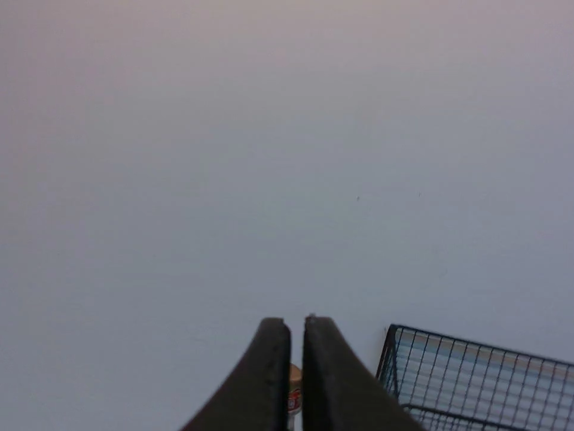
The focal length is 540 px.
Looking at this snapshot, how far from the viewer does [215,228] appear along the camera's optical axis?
21.26 inches

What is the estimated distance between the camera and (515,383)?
56.0 cm

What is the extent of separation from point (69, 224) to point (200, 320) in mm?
161

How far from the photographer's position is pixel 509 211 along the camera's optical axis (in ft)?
1.793

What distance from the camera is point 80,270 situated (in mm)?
541

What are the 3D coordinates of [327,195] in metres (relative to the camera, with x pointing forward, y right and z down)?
(0.539, 0.041, -0.020)

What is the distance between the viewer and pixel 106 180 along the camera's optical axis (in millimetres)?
533

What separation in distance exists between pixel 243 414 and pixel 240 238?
0.466m

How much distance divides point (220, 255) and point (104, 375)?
6.73 inches

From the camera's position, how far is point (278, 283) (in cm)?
54.6

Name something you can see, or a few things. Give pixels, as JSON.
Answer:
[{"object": "gold cap", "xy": [295, 377]}]

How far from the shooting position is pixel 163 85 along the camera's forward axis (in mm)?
526

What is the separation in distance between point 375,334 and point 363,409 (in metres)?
0.488

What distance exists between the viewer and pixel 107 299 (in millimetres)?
544

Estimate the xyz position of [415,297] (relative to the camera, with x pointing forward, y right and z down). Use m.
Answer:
(0.550, 0.131, 0.084)
